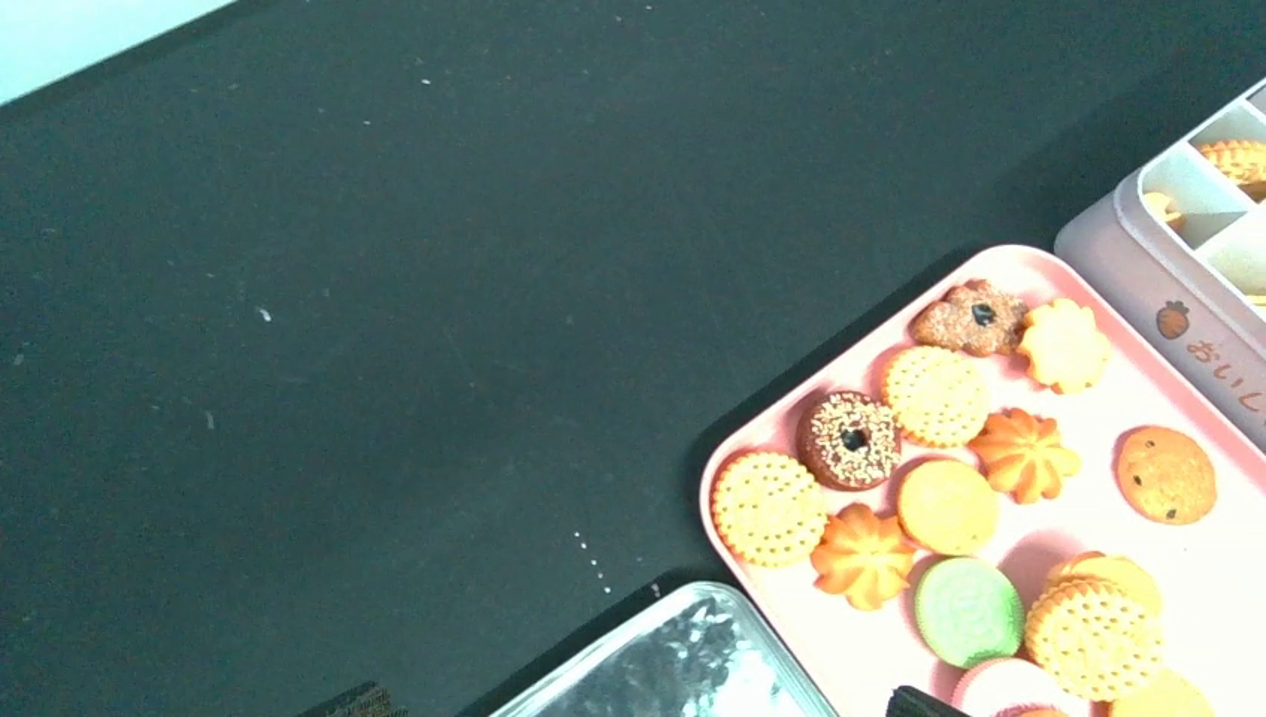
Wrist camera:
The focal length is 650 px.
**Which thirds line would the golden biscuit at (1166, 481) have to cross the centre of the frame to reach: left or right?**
Left.

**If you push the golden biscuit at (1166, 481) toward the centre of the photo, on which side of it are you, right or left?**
Right.

